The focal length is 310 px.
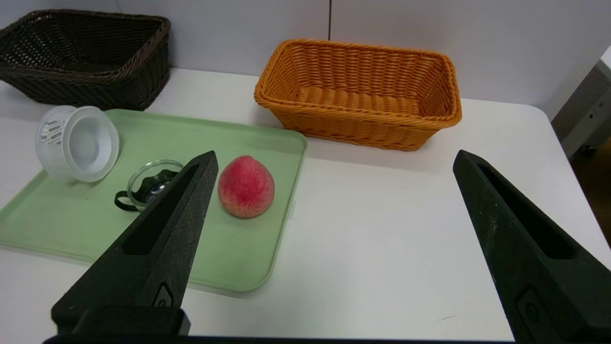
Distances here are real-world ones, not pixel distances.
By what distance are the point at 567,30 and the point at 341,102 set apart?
0.36 metres

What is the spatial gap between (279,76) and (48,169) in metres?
0.35

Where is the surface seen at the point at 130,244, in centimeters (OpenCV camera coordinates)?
(-4.4, 1.7, 7.6)

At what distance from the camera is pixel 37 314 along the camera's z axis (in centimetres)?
33.9

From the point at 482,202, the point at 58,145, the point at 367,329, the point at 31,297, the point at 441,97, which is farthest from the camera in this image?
the point at 441,97

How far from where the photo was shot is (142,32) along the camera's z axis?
593 millimetres

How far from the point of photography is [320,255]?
0.38 m

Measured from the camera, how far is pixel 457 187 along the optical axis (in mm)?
442

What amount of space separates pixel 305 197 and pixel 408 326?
0.20 metres

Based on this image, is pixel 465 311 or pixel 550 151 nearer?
pixel 465 311

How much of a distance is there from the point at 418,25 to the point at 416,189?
10.66 inches

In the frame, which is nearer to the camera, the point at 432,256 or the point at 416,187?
the point at 432,256

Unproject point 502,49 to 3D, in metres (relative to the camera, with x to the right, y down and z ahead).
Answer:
(0.317, -0.204, 0.501)

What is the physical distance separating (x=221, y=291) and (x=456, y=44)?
515mm

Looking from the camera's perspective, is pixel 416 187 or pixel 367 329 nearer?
pixel 367 329

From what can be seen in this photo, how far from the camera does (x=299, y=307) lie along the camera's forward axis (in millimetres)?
339

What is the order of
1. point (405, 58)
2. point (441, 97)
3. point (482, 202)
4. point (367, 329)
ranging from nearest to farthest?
point (482, 202)
point (367, 329)
point (441, 97)
point (405, 58)

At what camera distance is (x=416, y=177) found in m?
0.45

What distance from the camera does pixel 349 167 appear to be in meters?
0.47

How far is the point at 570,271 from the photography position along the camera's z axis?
68mm

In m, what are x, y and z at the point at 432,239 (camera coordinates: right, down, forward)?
(0.157, 0.082, 0.389)

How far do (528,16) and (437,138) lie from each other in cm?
21.7

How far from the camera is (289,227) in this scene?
1.327 feet
